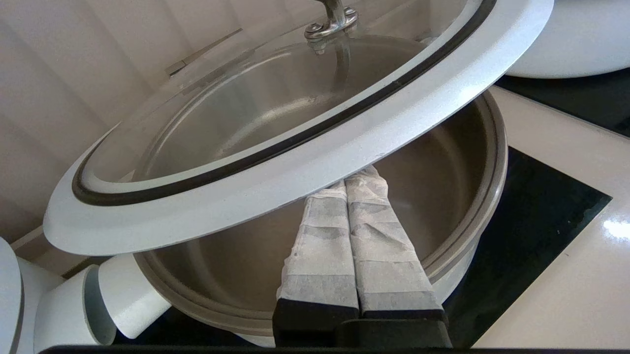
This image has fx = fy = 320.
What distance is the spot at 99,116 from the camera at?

417 millimetres

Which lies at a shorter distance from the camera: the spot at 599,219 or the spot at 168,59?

the spot at 599,219

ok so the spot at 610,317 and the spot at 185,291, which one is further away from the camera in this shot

the spot at 610,317

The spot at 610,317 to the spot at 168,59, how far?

532 millimetres

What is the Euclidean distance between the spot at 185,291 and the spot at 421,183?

239 millimetres

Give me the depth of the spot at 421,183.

331 millimetres

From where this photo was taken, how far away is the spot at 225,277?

292 millimetres

